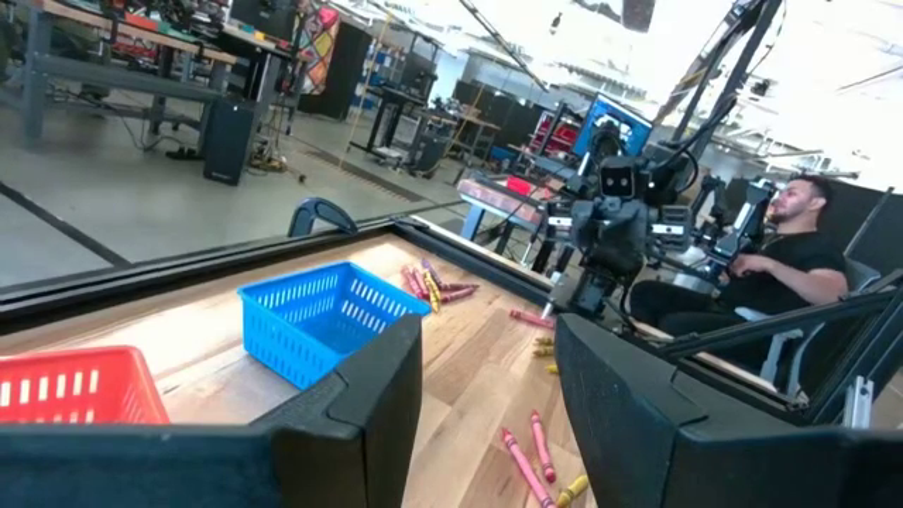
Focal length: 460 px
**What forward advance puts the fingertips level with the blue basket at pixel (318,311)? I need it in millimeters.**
322 millimeters

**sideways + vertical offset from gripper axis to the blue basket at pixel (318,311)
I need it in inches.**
5.9 inches to the left, 6.1 inches down

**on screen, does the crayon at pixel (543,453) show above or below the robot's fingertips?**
below

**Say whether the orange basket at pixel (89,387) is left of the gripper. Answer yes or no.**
yes

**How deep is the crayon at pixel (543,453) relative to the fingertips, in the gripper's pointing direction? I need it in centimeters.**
21.9 centimeters

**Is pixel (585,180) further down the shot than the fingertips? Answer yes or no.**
no

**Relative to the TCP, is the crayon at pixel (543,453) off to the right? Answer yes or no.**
yes

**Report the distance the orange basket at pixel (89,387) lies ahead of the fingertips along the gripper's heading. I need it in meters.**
0.114 meters

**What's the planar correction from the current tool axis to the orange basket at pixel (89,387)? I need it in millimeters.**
213 millimeters to the left, 97 millimeters down

